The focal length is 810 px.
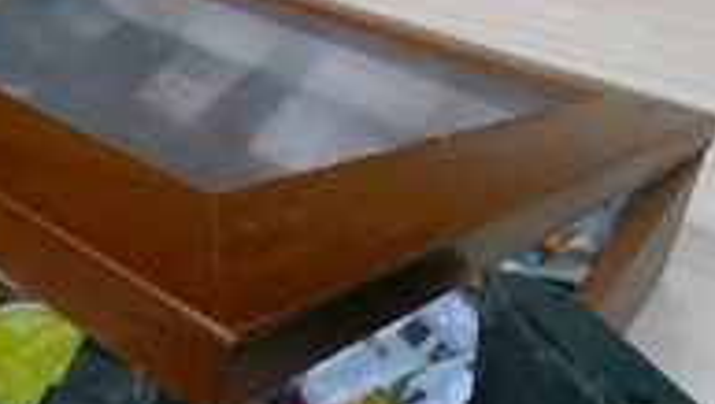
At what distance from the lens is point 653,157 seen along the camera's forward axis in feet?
0.632

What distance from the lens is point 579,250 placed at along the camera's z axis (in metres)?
0.216

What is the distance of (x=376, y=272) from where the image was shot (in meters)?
0.085

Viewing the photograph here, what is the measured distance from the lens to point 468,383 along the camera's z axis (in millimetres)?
190

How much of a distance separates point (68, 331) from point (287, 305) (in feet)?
0.495

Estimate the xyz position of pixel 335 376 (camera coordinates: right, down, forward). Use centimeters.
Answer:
(-0.6, 4.3, 19.7)

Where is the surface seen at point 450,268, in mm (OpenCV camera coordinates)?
(11, 8, 99)

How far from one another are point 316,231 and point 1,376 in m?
0.145

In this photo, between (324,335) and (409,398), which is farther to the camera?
(409,398)

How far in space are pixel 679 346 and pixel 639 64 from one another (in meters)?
0.132

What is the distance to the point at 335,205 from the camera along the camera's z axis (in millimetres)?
99

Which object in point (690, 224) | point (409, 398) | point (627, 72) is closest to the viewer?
point (409, 398)

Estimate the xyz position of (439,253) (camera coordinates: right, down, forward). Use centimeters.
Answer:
(0.9, 0.6, 9.5)

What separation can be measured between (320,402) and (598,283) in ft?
0.234

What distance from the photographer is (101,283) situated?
75 millimetres

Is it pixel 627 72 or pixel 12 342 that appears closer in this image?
pixel 12 342

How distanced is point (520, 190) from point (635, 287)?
11.4 centimetres

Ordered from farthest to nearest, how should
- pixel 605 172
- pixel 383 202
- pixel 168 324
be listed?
pixel 605 172, pixel 383 202, pixel 168 324

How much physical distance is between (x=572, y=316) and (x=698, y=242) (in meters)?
0.202

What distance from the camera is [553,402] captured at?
0.081m

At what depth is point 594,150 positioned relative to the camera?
176 mm

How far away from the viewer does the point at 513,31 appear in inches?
14.06

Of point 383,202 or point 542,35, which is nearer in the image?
point 383,202
